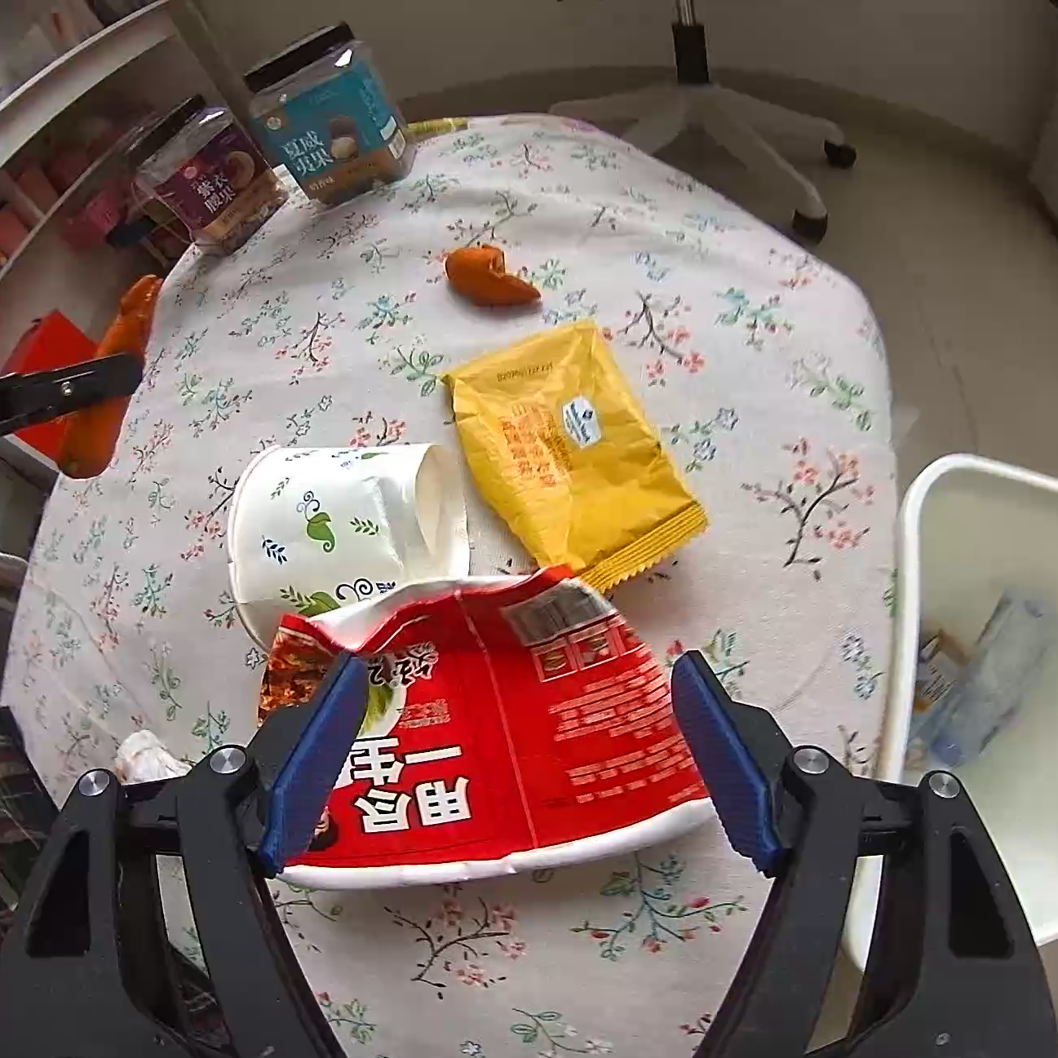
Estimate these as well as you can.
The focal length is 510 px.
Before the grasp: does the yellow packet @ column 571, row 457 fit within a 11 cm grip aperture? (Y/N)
Y.
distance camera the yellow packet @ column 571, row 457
19.2 cm.
